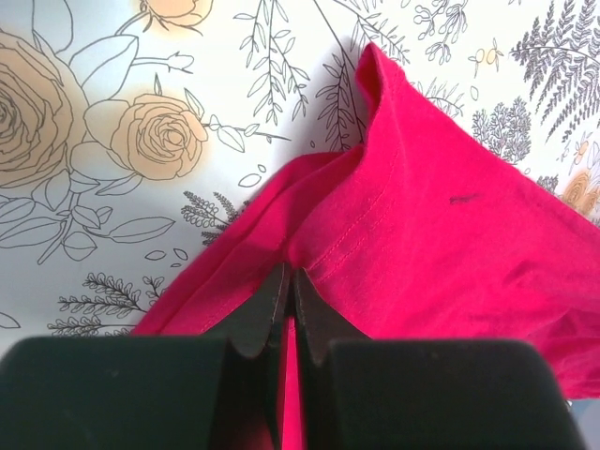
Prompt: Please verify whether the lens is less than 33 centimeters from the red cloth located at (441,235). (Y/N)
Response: Y

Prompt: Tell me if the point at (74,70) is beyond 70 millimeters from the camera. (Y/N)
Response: Y

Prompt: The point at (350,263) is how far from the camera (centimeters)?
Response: 16.6 centimeters

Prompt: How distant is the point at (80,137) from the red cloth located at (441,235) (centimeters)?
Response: 18.4 centimeters

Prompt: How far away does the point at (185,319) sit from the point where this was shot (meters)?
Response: 0.139 meters

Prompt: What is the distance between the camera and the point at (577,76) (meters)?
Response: 0.221 meters

